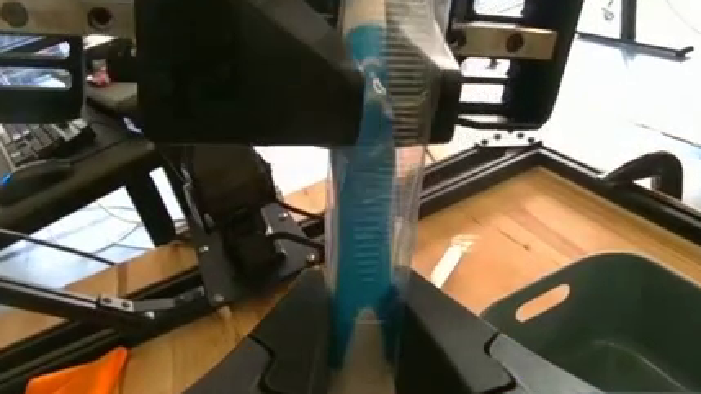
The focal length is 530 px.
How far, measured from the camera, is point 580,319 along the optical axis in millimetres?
411

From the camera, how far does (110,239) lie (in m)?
2.296

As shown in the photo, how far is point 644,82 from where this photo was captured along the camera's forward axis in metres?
2.634

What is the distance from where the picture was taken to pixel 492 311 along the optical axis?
0.383 m

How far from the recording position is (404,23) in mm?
87

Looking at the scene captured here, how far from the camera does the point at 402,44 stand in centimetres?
8.8

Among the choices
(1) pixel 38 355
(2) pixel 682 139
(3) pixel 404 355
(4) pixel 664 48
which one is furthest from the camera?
(4) pixel 664 48

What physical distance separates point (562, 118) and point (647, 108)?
1.123 ft

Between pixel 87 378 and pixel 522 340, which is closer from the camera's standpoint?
pixel 522 340

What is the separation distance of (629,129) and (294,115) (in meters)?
2.521

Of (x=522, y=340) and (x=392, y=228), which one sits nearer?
(x=392, y=228)

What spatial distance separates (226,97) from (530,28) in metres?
0.107

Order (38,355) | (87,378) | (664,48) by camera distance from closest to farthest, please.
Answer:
(87,378) → (38,355) → (664,48)

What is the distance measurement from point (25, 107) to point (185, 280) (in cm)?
49.3

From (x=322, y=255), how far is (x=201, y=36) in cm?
48.6

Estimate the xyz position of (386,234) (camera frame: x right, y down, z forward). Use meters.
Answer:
(0.006, 0.006, 0.091)

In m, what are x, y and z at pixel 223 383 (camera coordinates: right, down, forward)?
(-0.015, 0.022, 0.060)

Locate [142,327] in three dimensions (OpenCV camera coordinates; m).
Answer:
(-0.220, 0.139, 0.546)

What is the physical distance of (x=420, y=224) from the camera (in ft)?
2.027

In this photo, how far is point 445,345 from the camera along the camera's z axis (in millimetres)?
72

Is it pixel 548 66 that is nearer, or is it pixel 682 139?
pixel 548 66

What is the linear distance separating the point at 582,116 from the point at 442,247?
2.196 metres

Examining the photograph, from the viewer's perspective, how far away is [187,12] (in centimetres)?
11.5
